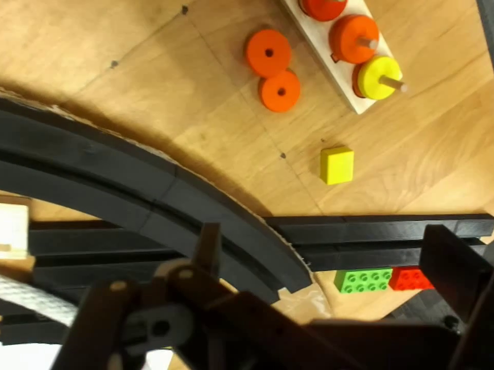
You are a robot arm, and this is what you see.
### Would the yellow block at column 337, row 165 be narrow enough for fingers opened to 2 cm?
No

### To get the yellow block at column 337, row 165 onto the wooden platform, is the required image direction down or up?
up

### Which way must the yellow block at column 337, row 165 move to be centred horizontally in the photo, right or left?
left

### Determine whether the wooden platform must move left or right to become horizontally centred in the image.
left

